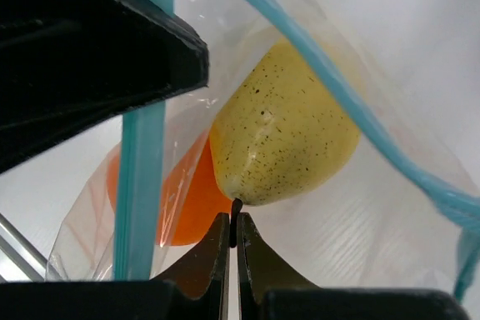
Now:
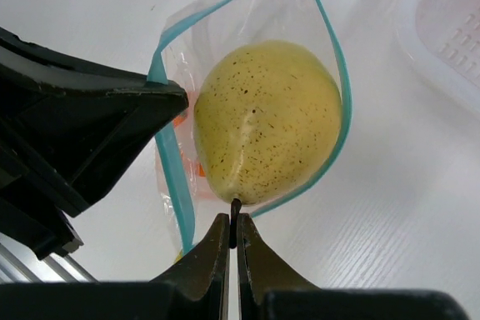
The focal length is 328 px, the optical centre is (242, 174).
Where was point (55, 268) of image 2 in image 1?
[25, 270]
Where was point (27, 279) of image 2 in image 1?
out of view
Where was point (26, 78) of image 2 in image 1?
moved
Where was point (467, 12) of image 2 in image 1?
out of view
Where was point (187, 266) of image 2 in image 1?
on the gripper
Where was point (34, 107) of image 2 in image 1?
moved
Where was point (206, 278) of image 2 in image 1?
on the gripper
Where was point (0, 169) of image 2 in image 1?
out of view
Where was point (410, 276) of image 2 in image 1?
out of view
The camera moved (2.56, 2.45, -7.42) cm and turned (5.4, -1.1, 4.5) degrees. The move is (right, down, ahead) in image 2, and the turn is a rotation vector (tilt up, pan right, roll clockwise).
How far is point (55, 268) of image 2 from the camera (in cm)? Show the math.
Match in image 1: (25, 270)
Lens distortion: small
With the camera's turn undone = (25, 270) rotated by (-5.4, 1.1, -4.5) degrees = (36, 320)
Shift in y = 320 − 268 = 52 px
Pixels from centre = 320 − 174 = 146 px
Depth = (focal length × move down − pixels from centre × move ahead) ÷ shift = (328 × 2.45 − 146 × (-7.42)) ÷ 52 = (803.6 − (-1083.32)) ÷ 52 = 1886.92 ÷ 52 = 36.3 cm
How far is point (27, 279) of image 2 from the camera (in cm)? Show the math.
Match in image 1: out of view, so can't triangulate
Depth ≈ 36.7 cm
